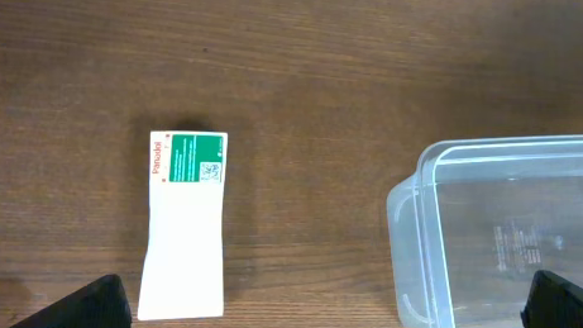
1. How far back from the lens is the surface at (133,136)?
about 31.4 cm
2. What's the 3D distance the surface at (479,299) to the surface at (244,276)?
about 18.3 cm
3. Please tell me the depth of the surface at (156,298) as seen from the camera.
about 26.7 cm
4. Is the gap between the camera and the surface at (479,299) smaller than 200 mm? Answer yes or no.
no
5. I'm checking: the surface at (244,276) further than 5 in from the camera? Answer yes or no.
yes
